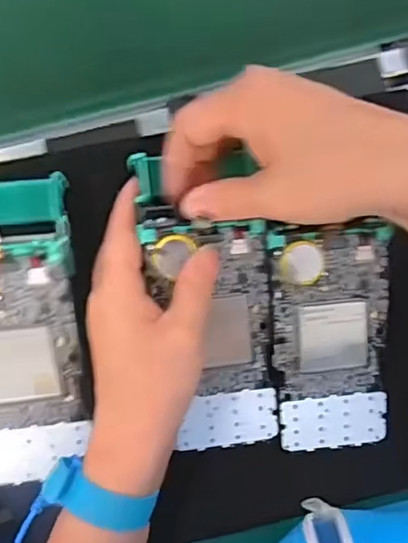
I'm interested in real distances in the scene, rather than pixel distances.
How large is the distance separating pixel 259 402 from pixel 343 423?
55 mm

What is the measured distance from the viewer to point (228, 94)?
0.292 m

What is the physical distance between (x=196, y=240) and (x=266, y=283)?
46 mm

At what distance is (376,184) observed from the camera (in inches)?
10.48

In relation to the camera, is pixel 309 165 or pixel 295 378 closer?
pixel 309 165

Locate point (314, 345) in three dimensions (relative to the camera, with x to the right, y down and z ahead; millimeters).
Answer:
(66, 46, 332)

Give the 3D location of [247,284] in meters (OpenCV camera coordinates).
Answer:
(0.025, 0.010, 0.331)

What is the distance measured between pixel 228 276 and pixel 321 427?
0.110 meters

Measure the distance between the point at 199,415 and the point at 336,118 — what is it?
0.590 ft

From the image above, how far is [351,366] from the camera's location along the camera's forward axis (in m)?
0.334

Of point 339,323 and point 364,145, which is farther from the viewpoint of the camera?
point 339,323

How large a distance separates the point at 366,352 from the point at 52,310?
0.595 ft

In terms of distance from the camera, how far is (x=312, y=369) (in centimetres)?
33.4

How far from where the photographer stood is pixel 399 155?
261mm

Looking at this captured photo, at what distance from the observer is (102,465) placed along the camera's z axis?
0.274 meters

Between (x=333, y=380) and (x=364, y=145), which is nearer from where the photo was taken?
(x=364, y=145)

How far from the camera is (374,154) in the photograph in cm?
26.4

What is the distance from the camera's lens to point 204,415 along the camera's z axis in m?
0.339

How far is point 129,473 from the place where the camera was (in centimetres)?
27.1

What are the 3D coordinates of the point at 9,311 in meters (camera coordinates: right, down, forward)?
(-0.103, 0.025, 0.317)

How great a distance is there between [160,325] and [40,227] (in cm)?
8.4
